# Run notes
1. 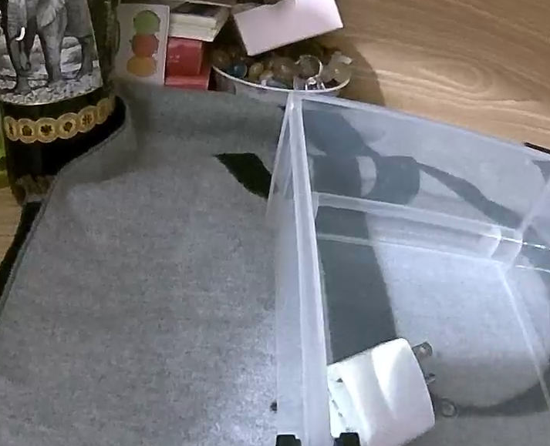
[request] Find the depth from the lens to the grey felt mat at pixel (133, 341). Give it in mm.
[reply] 193 mm.
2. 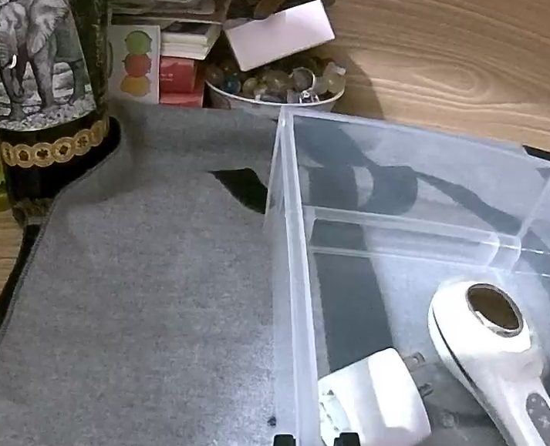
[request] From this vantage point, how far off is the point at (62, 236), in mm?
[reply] 239 mm.
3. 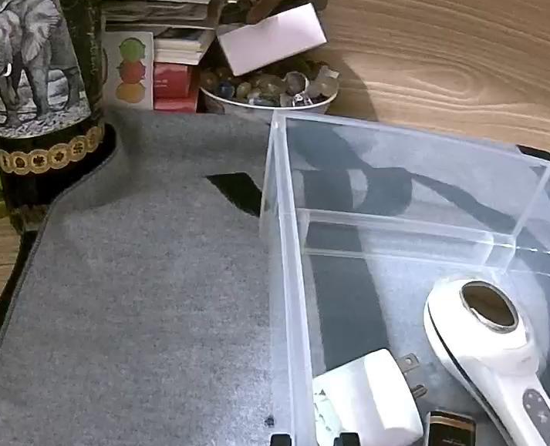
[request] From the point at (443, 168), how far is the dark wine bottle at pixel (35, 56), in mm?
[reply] 220 mm.
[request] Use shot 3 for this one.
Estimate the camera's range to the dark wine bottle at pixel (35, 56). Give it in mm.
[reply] 205 mm.
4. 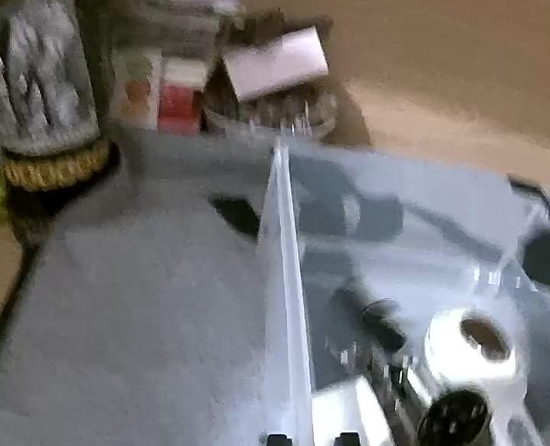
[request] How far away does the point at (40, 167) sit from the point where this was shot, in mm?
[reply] 242 mm.
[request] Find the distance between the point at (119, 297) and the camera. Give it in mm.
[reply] 241 mm.
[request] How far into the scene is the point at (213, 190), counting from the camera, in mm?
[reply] 321 mm.
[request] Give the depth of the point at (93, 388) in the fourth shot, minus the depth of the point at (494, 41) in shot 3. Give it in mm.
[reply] -213 mm.
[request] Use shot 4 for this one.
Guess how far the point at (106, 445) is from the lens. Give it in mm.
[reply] 174 mm.
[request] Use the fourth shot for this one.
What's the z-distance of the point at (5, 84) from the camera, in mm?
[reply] 213 mm.
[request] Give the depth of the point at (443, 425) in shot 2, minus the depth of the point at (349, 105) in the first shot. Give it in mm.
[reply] -40 mm.
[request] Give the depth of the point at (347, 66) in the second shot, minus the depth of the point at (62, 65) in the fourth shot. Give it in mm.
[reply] 208 mm.
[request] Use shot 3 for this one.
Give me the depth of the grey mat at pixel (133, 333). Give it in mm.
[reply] 210 mm.
